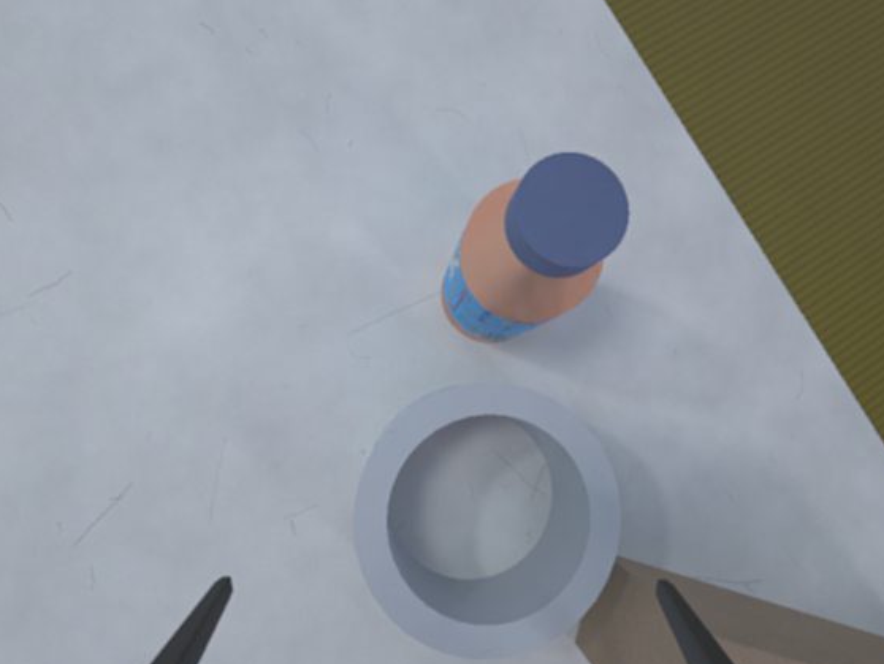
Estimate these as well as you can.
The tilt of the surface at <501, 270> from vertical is 24 degrees.
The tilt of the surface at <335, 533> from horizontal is 0 degrees.
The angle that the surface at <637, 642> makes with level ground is 90 degrees.
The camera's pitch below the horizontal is 81 degrees.
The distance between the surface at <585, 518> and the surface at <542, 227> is 12.1cm.
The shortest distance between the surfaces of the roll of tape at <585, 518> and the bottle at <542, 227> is 2.0cm.
